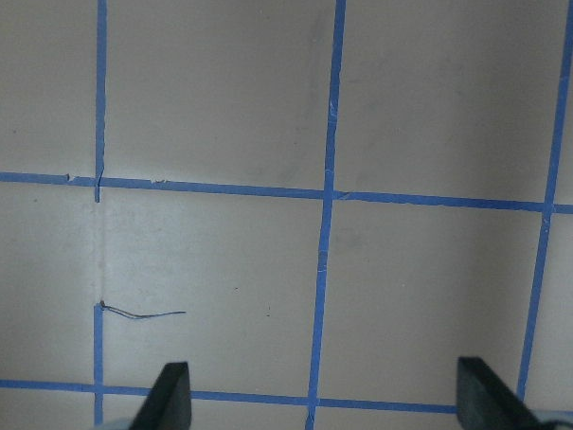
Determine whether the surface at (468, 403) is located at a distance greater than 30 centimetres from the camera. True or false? False.
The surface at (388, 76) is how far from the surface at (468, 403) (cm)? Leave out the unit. 38.3
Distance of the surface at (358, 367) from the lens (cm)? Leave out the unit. 50.3
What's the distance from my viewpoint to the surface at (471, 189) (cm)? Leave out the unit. 47.3
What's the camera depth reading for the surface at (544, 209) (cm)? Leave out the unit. 47.5
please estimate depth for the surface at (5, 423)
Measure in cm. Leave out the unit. 51.5
